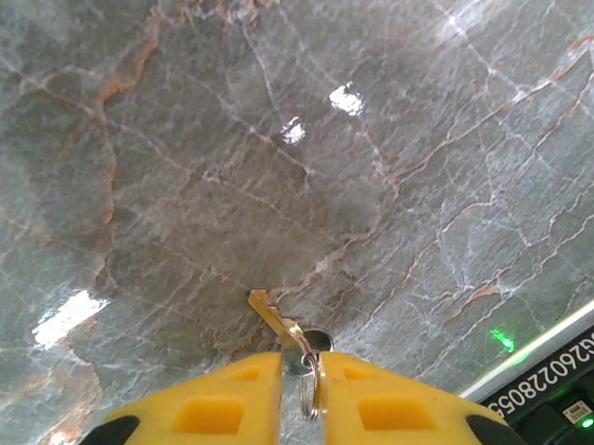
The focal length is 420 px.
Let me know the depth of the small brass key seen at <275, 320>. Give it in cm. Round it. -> Around 9cm.
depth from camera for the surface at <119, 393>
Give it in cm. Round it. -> Somewhere near 9cm.
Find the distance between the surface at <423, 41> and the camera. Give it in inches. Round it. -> Estimated at 3in.
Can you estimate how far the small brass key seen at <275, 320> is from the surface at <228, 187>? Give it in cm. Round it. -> My estimate is 3cm.
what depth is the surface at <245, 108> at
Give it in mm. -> The depth is 71mm.
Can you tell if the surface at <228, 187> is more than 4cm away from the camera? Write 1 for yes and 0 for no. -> 1
